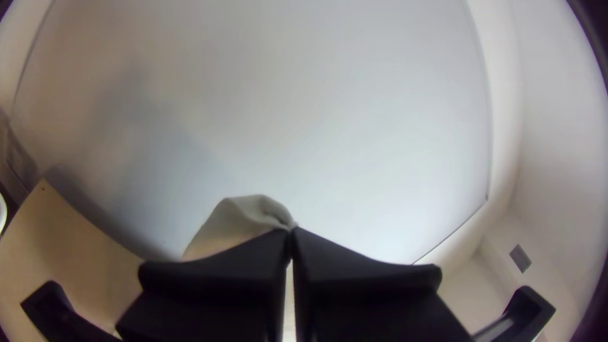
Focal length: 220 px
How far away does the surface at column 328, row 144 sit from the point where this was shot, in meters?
roughly 0.514m
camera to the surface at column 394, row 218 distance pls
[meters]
roughly 0.726m
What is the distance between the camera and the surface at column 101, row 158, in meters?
roughly 0.419m
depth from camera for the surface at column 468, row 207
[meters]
roughly 0.827m
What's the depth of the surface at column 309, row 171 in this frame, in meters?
roughly 0.549m
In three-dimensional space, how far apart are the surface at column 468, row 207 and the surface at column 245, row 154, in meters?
roughly 1.089m
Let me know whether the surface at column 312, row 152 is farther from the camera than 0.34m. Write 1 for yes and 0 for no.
1
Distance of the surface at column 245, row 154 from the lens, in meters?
roughly 0.494m
